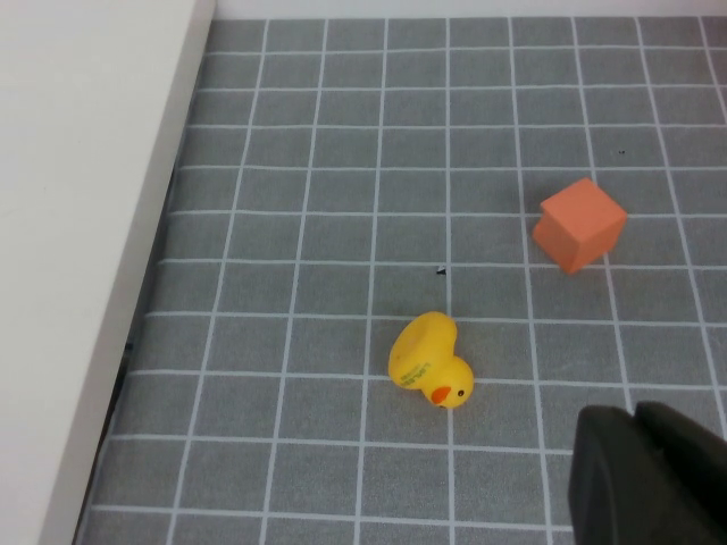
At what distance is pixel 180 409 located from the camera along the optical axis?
408 mm

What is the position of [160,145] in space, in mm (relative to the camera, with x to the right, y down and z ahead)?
(-139, -97, 485)

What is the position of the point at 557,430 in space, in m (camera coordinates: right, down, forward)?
(0.110, 0.082, 0.383)

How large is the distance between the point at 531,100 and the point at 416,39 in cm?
11.4

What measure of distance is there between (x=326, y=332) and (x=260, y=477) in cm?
9.6

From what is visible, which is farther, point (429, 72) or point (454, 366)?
point (429, 72)

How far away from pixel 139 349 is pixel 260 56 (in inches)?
10.85

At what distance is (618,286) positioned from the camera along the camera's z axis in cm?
42.9

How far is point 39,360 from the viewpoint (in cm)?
39.6

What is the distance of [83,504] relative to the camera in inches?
15.11

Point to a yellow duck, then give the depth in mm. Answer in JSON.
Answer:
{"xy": [432, 361], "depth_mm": 367}

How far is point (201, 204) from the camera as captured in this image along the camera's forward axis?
0.49 m

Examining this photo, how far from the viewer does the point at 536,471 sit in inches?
14.63

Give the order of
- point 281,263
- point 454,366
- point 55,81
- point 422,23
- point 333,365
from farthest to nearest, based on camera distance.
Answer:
point 422,23 > point 55,81 > point 281,263 > point 333,365 > point 454,366

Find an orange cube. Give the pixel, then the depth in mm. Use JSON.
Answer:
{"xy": [581, 223], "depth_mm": 412}

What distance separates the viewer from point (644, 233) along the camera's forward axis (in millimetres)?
449

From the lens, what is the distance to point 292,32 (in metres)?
0.58

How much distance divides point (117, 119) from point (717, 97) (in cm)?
43.5

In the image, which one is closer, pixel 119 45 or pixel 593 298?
pixel 593 298
